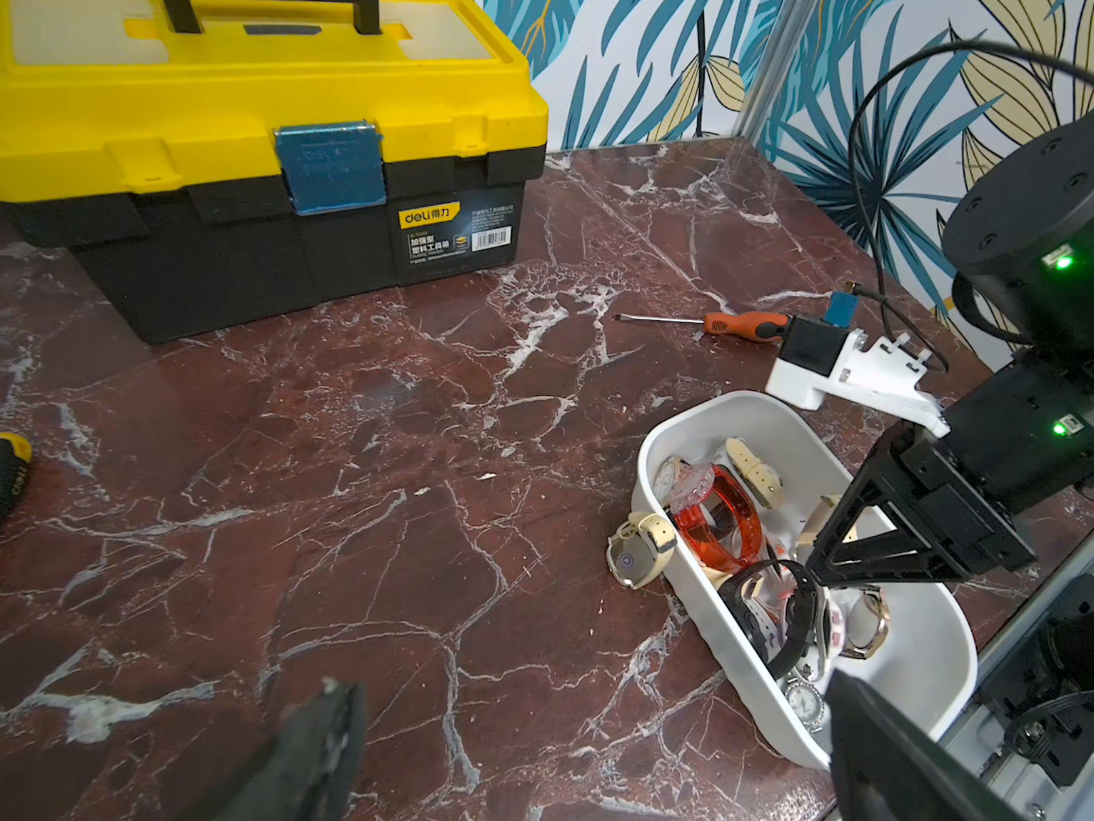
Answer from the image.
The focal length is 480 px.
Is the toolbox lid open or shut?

The toolbox lid is shut.

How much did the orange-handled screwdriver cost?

The photo can't tell us what the screwdriver cost.

Where along the depth axis is the cream-strapped watch near x=639, y=544, counting from the camera? Measure in meters.

I'd say 0.321 metres.

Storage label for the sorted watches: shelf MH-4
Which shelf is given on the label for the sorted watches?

The label gives shelf MH-4 for the sorted watches.

Determine the physical width of the cream-strapped watch near x=639, y=544. Measure in meters.

0.042 metres

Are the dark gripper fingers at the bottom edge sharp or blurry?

They are blurry.

